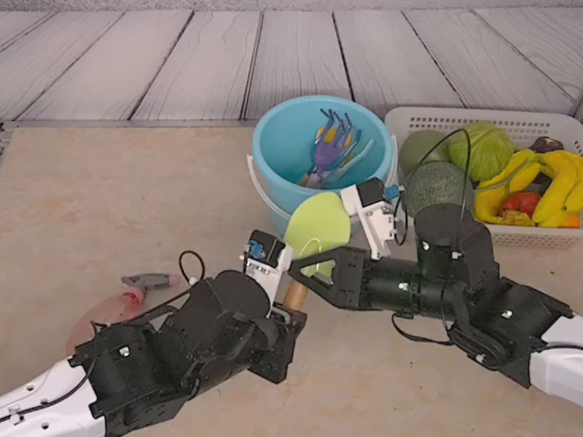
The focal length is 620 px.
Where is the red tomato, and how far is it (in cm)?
(527, 203), 99.2 cm
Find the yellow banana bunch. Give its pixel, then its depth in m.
(571, 188), 0.974 m
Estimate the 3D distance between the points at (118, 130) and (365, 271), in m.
0.721
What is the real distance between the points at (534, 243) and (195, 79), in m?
0.662
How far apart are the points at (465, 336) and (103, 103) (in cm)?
87.2
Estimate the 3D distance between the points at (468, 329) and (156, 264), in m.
0.575
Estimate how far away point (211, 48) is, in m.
1.131
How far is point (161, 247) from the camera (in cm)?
105.3
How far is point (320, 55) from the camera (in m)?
1.143
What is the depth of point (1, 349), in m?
0.947
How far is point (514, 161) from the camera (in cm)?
102.4
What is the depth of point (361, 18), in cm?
108.9
